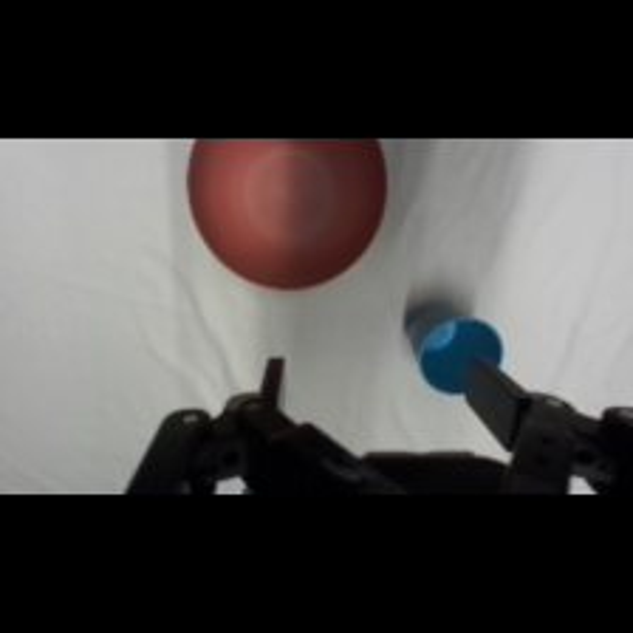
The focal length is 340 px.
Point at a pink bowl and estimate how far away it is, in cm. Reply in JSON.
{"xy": [286, 207], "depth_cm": 36.0}
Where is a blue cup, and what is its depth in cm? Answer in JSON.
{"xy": [456, 351], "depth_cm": 38.5}
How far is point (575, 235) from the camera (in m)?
0.37
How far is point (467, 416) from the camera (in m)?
0.44
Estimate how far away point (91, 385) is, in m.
0.42
